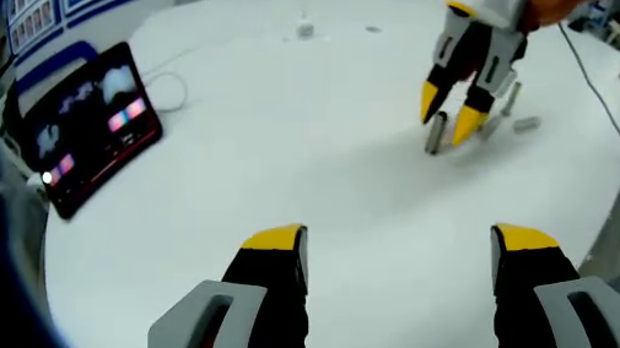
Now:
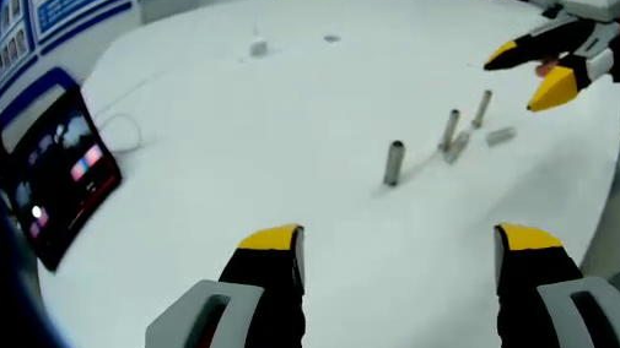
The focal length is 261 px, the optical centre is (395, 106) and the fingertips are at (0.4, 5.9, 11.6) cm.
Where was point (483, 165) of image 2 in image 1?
[510, 147]
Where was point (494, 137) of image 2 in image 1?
[520, 125]
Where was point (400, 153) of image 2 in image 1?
[443, 124]
